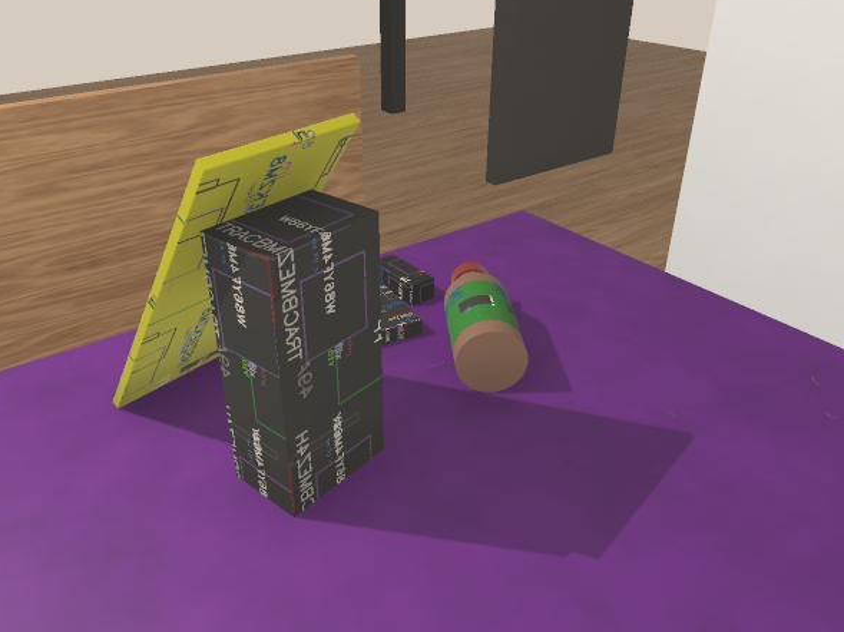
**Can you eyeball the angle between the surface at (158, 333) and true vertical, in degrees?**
36

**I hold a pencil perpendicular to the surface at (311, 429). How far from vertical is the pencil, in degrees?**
90

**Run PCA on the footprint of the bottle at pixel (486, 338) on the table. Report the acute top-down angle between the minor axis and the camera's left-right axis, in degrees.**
4

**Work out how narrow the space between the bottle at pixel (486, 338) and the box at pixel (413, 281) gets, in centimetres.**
1.8

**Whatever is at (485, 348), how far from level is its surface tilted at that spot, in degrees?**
90

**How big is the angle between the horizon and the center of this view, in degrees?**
30

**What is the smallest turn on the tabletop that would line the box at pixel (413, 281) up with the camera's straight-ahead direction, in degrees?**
39

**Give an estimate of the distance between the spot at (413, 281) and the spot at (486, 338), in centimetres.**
13.5

